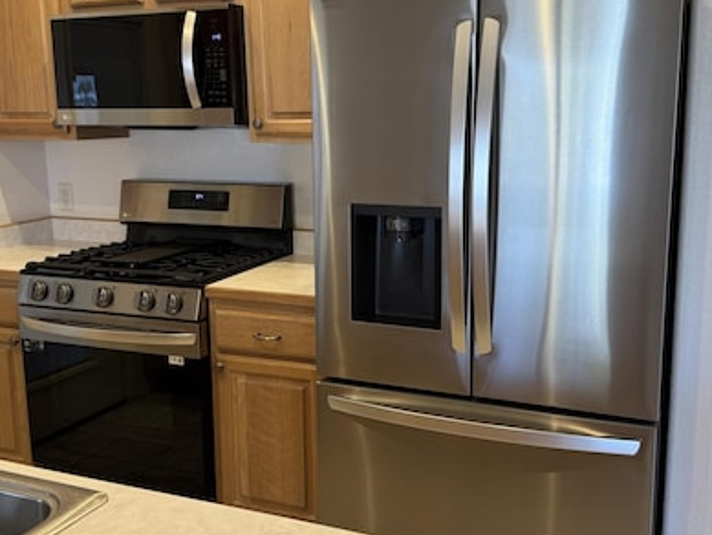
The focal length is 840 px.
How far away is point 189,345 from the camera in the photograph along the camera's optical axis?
260cm

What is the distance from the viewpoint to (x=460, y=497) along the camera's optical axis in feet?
7.16

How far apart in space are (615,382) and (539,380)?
0.18 m

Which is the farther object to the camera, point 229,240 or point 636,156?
point 229,240

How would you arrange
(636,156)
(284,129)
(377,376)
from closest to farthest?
(636,156) < (377,376) < (284,129)

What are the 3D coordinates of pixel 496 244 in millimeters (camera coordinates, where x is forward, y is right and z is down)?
(2005, 339, -55)

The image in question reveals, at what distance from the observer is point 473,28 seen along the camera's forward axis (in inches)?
76.3

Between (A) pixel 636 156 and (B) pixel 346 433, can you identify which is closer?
(A) pixel 636 156

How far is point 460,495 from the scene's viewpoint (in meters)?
2.18

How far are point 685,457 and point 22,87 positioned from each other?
260 cm

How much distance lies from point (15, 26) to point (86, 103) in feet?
1.52

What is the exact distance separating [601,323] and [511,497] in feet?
1.69

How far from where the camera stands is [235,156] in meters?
3.19

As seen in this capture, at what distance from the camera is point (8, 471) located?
1286mm

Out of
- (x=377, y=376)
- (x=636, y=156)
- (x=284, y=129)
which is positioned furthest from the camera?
(x=284, y=129)

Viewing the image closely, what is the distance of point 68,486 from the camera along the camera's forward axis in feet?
4.14

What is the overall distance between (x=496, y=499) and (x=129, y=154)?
2081 millimetres

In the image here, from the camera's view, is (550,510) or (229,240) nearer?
(550,510)

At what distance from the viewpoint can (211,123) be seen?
276 centimetres

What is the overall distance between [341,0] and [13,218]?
2001mm

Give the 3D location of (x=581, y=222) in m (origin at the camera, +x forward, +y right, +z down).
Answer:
(1.92, 0.52, -0.10)

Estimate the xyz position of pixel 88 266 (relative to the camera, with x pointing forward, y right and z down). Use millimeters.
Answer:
(2848, -906, -4)

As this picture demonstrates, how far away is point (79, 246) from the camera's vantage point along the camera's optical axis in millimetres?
3496
